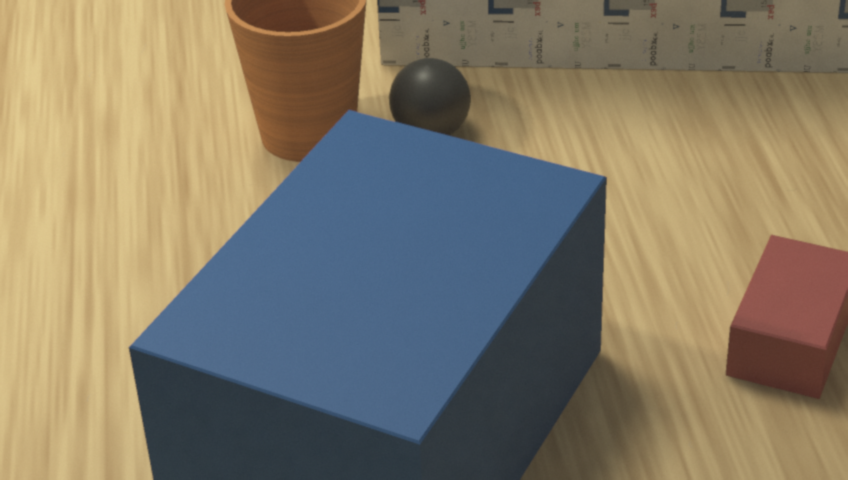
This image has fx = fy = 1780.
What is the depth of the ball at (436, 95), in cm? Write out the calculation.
Real size ≈ 3.9 cm
Opposite edges: (391, 84), (470, 104)
Size in the image = √((470 − 391)² + (104 − 84)²) = 81 px
Depth = focal length × real size / size in the image = 1780 × 3.9 / 81 = 85.7 cm
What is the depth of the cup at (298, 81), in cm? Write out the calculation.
Real size ≈ 5.4 cm
Opposite edges: (245, 81), (359, 81)
Size in the image = 359 − 245 = 114 px
Depth = focal length × real size / size in the image = 1780 × 5.4 / 114 = 84.3 cm
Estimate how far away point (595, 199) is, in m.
0.684
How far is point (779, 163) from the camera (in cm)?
84.6
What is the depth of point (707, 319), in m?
0.760
